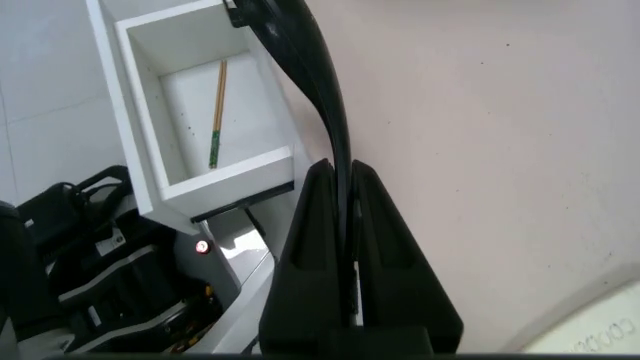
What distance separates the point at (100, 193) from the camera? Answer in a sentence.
The picture puts the point at (100, 193) at a depth of 28.0 in.
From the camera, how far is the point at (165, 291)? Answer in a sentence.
In camera coordinates, the point at (165, 291) has a depth of 27.9 in.
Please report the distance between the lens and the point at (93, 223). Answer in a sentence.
The distance from the camera to the point at (93, 223) comes out to 27.3 in.
